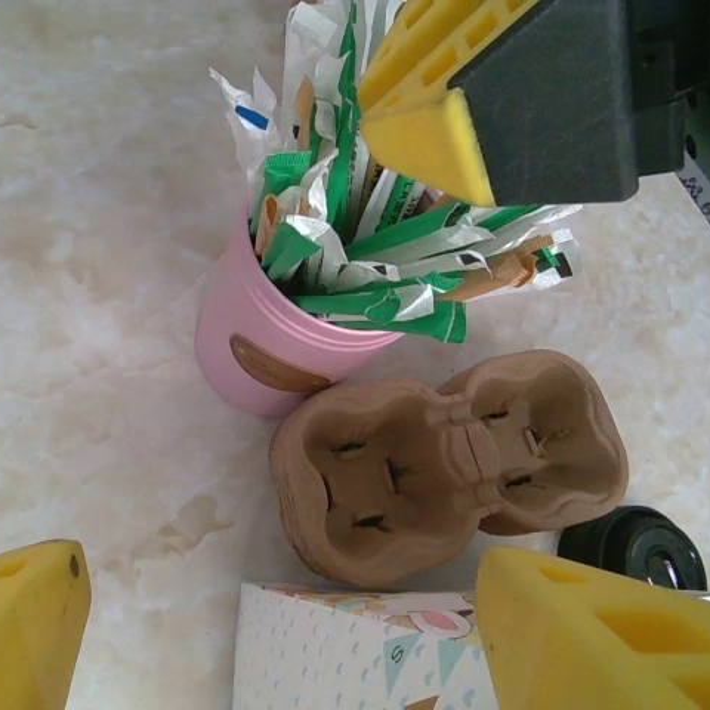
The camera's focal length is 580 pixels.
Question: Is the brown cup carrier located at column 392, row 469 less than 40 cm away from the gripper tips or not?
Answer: Yes.

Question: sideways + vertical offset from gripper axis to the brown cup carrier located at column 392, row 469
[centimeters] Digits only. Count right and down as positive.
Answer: [6.8, 14.5]

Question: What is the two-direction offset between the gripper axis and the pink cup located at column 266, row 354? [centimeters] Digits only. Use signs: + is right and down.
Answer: [-0.8, 5.6]

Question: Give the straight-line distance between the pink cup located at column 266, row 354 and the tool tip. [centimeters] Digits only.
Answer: 20.6

